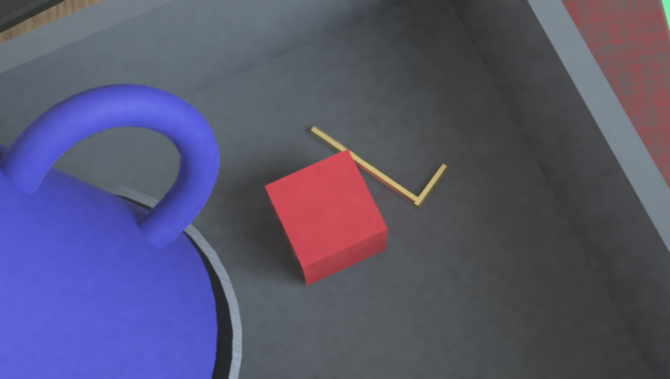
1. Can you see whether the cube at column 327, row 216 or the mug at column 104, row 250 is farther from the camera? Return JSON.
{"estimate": "cube"}
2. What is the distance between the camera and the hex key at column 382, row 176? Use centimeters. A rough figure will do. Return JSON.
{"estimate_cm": 38}
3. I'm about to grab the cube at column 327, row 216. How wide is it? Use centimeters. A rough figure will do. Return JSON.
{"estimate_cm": 3}
